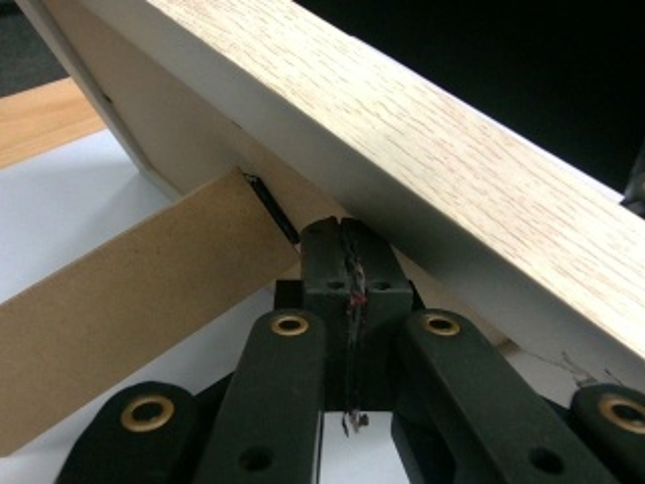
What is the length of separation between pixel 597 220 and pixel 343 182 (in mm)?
51

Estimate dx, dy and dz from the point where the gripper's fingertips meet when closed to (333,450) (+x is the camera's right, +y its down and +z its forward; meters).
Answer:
(0.001, 0.097, 0.104)

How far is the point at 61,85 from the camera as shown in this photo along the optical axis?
1.193 feet

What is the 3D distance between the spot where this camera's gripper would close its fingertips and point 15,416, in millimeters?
158

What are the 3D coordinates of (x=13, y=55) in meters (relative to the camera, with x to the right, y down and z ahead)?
(-0.922, -0.556, 1.234)

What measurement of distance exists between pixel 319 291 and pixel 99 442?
0.041 metres

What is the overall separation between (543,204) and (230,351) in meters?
0.187

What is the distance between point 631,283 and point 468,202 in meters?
0.033

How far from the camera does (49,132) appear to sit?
32.8cm

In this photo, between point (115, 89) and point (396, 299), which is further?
point (115, 89)

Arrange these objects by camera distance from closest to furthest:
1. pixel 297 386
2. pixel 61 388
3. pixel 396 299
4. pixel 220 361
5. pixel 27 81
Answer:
pixel 297 386 < pixel 396 299 < pixel 61 388 < pixel 220 361 < pixel 27 81

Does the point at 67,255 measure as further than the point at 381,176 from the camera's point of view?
Yes

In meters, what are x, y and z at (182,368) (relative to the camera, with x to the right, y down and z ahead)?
(-0.073, 0.066, 0.224)

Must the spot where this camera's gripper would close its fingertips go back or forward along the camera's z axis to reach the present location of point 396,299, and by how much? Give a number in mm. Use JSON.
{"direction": "back", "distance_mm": 35}

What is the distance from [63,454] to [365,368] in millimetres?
176

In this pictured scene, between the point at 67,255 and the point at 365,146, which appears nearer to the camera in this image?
the point at 365,146

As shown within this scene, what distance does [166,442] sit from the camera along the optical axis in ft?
0.166

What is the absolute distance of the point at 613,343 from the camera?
0.083m

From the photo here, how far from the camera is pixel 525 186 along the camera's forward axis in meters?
0.091

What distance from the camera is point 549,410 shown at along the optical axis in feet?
0.181

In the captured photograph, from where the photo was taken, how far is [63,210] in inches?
10.46

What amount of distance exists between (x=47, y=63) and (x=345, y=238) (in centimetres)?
151.7

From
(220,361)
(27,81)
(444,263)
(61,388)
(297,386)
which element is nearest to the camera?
(297,386)

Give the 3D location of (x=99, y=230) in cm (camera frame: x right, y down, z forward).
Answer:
(-13.9, -0.7, 26.4)

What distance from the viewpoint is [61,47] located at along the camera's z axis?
19.9 centimetres

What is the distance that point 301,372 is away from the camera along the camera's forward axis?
0.199 ft

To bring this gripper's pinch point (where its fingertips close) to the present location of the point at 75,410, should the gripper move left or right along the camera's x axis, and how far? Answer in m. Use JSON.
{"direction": "left", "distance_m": 0.115}
